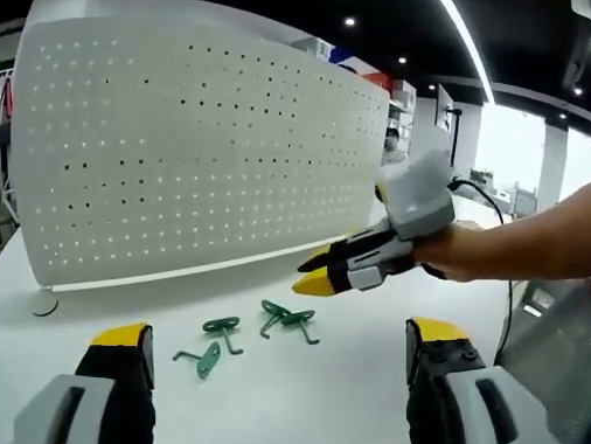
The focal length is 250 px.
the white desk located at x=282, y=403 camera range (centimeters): 18.8
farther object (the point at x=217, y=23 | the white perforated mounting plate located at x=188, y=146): point at x=217, y=23
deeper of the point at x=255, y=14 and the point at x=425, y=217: point at x=255, y=14
